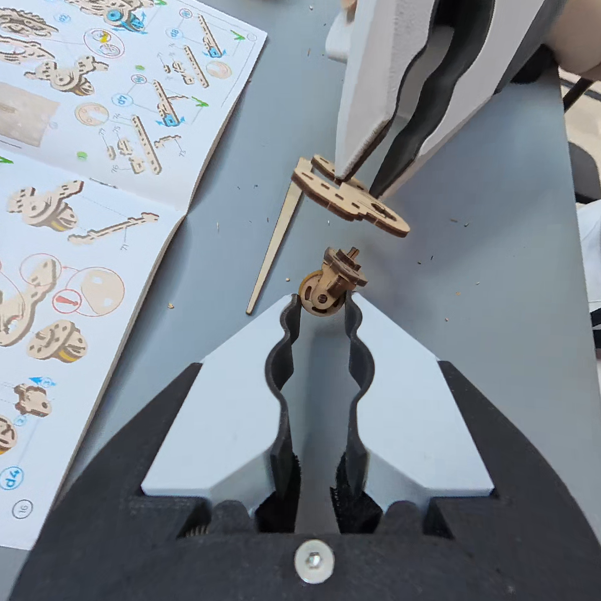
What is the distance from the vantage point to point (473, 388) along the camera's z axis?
8.1 centimetres

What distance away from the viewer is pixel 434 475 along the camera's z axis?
0.061 metres

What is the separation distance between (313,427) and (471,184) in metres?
0.201

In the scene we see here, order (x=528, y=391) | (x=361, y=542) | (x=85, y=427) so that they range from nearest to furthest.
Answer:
(x=361, y=542) < (x=85, y=427) < (x=528, y=391)

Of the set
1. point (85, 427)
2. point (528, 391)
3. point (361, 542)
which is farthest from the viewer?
point (528, 391)

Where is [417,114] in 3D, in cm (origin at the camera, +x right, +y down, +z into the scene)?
(4.9, -7.5, 14.1)

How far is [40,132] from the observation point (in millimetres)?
181

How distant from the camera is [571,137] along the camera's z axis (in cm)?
151.4

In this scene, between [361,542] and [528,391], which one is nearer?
[361,542]

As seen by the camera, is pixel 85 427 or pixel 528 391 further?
pixel 528 391

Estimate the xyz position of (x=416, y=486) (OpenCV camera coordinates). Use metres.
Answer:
(0.022, 0.035, 0.060)

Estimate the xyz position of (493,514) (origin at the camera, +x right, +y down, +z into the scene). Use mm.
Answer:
(34, 38, 54)

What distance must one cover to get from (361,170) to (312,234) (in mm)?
66

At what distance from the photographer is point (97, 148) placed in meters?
0.184

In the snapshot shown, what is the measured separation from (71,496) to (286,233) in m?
0.154

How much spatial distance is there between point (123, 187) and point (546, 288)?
0.263 metres

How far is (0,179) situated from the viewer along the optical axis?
0.537 feet

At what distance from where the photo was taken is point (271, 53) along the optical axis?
0.242m

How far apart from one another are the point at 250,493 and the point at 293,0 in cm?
32.6

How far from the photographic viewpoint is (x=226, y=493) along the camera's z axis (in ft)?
0.207

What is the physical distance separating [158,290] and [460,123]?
0.152m

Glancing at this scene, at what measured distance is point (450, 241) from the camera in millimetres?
215
